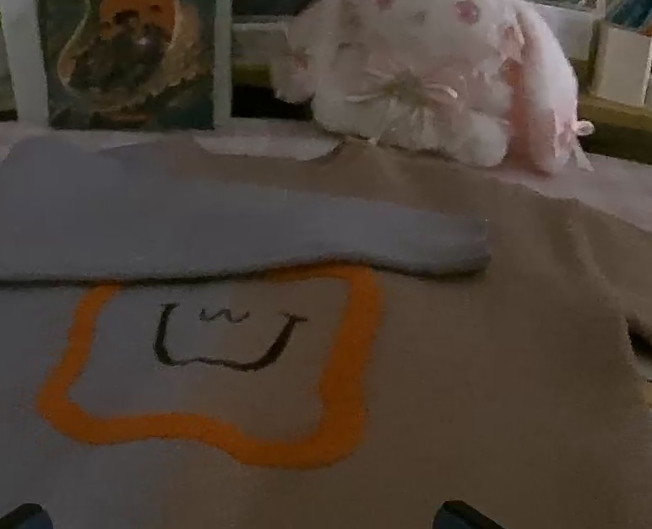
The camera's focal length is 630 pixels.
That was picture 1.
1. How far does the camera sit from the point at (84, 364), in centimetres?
From the look of it, the point at (84, 364) is 25.3 centimeters from the camera.
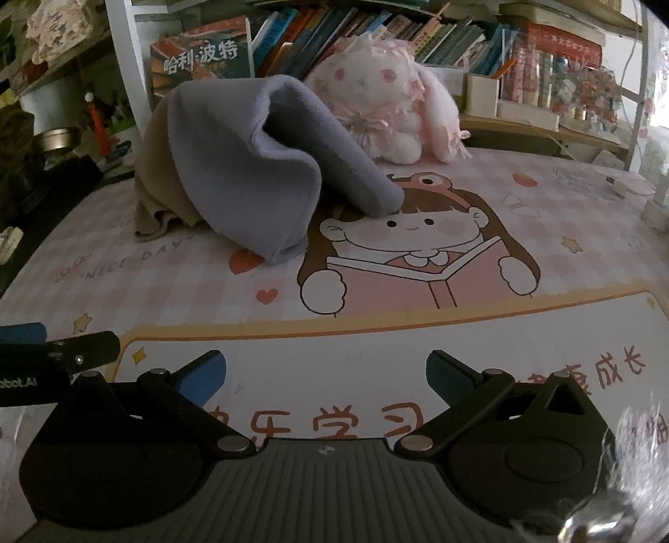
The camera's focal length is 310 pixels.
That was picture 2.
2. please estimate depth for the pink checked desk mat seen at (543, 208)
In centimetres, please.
From the lens, the pink checked desk mat seen at (543, 208) is about 29.0 centimeters away.
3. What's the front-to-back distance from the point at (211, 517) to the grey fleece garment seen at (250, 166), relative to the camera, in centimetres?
Relative to the camera, the grey fleece garment seen at (250, 166) is deeper than the point at (211, 517) by 20.1 centimeters.
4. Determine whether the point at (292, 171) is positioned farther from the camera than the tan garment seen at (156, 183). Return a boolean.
False
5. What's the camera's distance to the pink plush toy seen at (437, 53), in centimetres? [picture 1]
From the look of it, the pink plush toy seen at (437, 53) is 44.1 centimeters from the camera.
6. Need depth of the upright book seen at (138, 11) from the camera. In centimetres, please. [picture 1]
The upright book seen at (138, 11) lies at roughly 47.9 centimeters from the camera.
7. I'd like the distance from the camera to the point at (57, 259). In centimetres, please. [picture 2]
The point at (57, 259) has a depth from the camera of 32.4 centimeters.
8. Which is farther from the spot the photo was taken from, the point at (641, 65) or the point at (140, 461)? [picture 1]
Of the point at (641, 65) and the point at (140, 461), the one sitting further away is the point at (641, 65).
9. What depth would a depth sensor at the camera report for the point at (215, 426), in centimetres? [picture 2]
Relative to the camera, the point at (215, 426) sits at a depth of 6.1 centimeters.
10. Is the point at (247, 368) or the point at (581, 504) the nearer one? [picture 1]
Of the point at (247, 368) and the point at (581, 504), the lower depth value goes to the point at (581, 504).
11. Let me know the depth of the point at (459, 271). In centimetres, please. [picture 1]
The estimated depth of the point at (459, 271) from the camera is 31.6 centimeters.
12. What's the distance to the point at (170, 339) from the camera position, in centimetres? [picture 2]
The depth at the point at (170, 339) is 21.2 centimeters.
